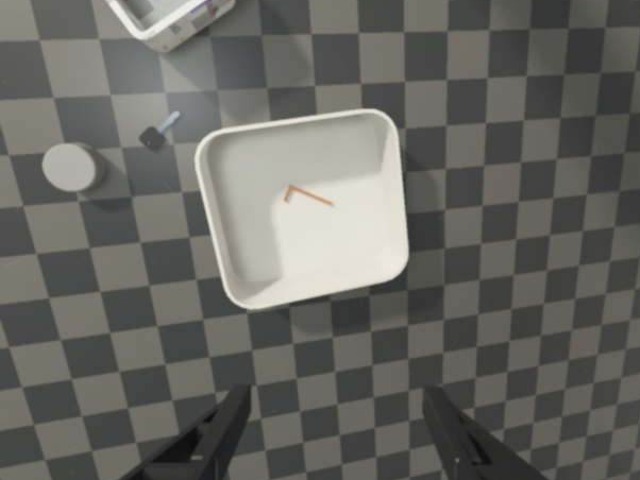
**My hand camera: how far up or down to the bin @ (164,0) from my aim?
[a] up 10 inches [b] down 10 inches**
[a]

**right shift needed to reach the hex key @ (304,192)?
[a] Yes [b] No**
[b]

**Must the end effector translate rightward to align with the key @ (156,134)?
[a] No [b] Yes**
[a]

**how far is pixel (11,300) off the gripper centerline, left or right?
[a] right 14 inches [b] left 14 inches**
[b]

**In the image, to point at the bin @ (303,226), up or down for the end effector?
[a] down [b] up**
[b]

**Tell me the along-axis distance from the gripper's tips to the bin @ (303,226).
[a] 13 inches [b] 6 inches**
[a]

